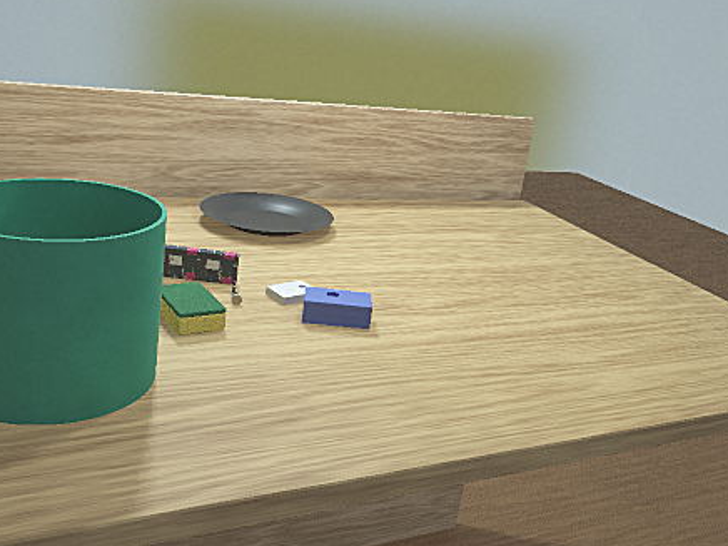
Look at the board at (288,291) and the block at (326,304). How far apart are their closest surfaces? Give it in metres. 0.016
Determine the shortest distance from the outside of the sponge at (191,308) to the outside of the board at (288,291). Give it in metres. 0.099
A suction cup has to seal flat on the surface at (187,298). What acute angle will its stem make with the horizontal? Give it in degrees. 90
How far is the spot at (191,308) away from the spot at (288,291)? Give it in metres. 0.171
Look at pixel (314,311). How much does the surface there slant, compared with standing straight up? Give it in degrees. 1
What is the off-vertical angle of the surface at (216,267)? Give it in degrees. 0
